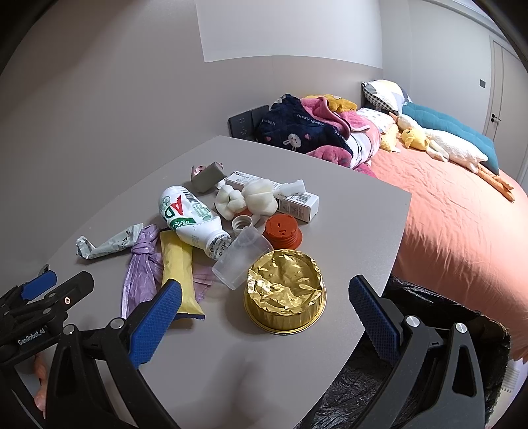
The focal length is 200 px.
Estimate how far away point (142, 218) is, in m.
0.302
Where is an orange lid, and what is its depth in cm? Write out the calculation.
Pixel: (283, 233)
Opposite edges: (264, 231), (300, 231)
Size in the image = 300 - 264 = 36 px
Actual size ≈ 3.9 cm
Depth = focal length · actual size / size in the image = 200 · 3.9 / 36 = 21.7 cm
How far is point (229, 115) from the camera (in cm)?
52.2
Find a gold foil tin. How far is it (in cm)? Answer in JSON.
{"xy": [284, 295], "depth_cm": 16.1}
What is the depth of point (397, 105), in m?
1.199
